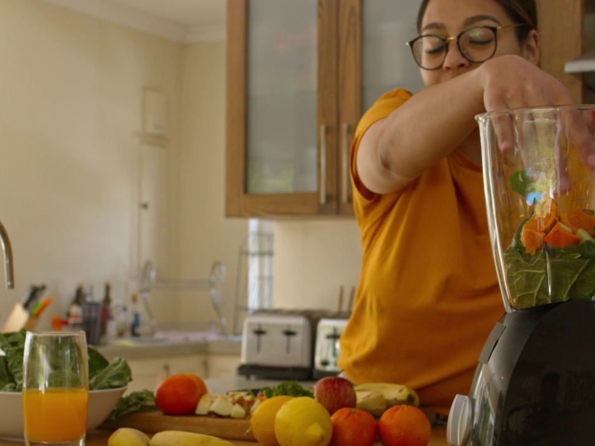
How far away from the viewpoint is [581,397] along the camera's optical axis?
734mm

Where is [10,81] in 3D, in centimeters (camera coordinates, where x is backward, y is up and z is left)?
(-373, 59, 120)

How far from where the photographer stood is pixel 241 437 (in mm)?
1107

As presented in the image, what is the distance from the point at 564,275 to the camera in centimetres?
75

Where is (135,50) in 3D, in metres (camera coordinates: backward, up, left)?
(-4.41, 0.85, 0.79)

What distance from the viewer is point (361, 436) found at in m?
0.98

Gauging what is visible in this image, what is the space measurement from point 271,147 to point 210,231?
1.87 m

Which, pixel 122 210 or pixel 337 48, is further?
pixel 122 210

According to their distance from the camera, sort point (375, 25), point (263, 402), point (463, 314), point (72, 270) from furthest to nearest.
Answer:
1. point (72, 270)
2. point (375, 25)
3. point (463, 314)
4. point (263, 402)

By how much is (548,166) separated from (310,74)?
81.4 inches

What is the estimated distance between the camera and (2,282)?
3.71 metres

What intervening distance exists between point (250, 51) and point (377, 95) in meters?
0.46

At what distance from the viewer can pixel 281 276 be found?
3.15 meters

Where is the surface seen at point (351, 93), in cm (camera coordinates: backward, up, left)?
(-266, 38, -16)

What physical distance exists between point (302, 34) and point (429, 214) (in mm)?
1600

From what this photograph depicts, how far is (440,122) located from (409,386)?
1.47 ft

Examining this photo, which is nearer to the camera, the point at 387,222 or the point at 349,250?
the point at 387,222

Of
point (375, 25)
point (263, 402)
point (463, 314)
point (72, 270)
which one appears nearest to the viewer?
point (263, 402)

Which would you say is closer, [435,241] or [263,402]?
[263,402]

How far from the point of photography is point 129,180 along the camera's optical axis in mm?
4391

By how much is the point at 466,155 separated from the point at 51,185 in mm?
2925

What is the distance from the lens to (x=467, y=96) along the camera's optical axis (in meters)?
0.94

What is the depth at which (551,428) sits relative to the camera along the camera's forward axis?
0.73m
